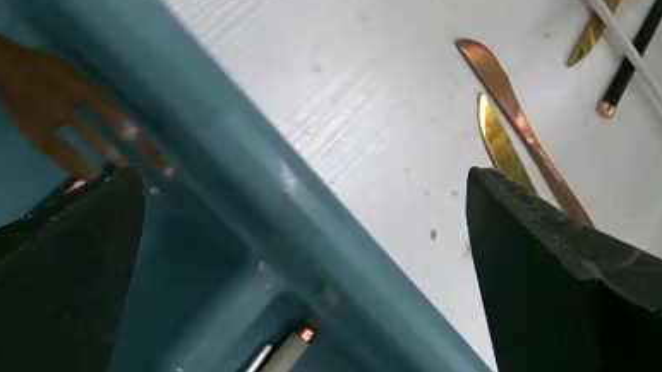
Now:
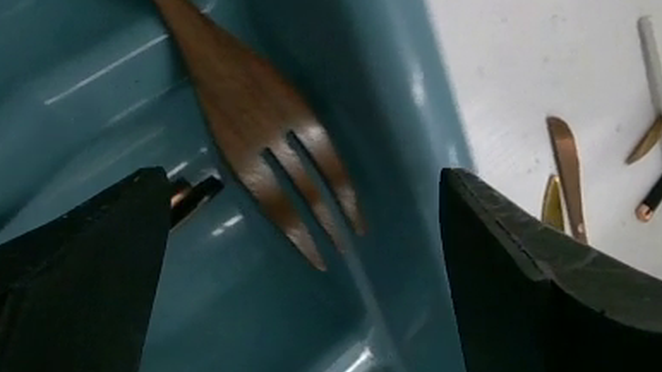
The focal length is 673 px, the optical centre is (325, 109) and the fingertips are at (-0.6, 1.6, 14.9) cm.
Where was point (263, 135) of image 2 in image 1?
[56, 115]
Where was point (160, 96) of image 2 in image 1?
out of view
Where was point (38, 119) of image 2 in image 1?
out of view
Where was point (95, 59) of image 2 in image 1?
out of view
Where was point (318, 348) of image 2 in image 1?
[217, 285]
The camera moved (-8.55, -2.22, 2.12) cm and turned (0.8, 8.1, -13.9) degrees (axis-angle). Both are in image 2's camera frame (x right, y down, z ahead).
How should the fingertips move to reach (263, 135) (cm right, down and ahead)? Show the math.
Same point in image 1: (56, 115)
Lens distortion: small
Without the rotation = (56, 115) rotated by (-0.8, -8.1, 13.9) degrees = (-55, 44)
Parallax in x = -55 - 263 = -318 px
Pixels from centre = -55 - 325 = -380 px
Depth = (focal length × move right - pixels from centre × move ahead) / parallax = (673 × (-8.55) - (-380) × 2.12) / (-318) = (-5754.15 - (-805.6)) / (-318) = -4948.55 / (-318) = 15.6 cm
Right of the camera = (x - centre x) × depth / focal length = (263 - 325) × 15.6 / 673 = -1.4 cm
Down from the camera = (y - centre y) × depth / focal length = (135 - 109) × 15.6 / 673 = 0.6 cm
From the fingertips = (right, down, depth) - fingertips = (-1.4, 0.6, 15.6) - (-0.6, 1.6, 14.9) = (-0.8, -1.0, 0.7) cm
If I closed now, would that point be between the fingertips? maybe
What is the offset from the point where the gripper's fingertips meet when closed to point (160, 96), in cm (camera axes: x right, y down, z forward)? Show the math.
Same point in image 1: out of view, so can't triangulate
Estimated depth ≈ 16.6 cm
Right of the camera = (x - centre x) × depth / focal length = (160 - 325) × 16.6 / 673 = -4.1 cm
Down from the camera = (y - centre y) × depth / focal length = (96 - 109) × 16.6 / 673 = -0.3 cm
From the fingertips = (right, down, depth) - fingertips = (-4.1, -0.3, 16.6) - (-0.6, 1.6, 14.9) = (-3.5, -1.9, 1.7) cm
If I closed now, would that point be between the fingertips? no
